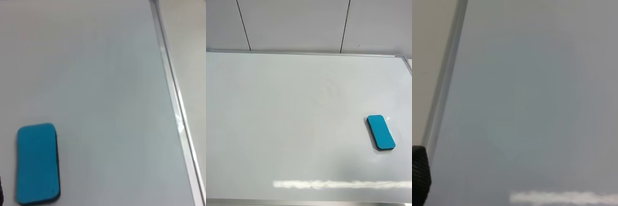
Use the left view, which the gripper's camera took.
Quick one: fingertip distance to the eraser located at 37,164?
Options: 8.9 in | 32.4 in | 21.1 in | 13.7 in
13.7 in
